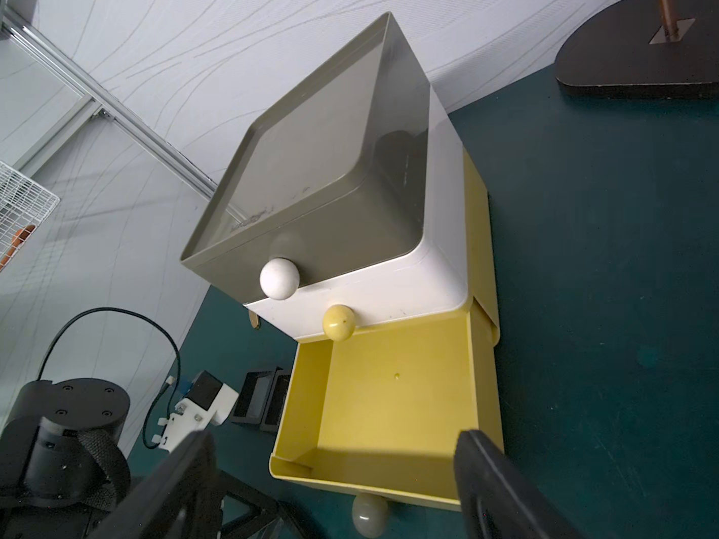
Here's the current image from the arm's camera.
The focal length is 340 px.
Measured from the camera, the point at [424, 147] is 26.3 centimetres away.
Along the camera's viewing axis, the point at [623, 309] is 28.2 centimetres out.
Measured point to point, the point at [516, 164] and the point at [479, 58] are 18.2 centimetres apart.
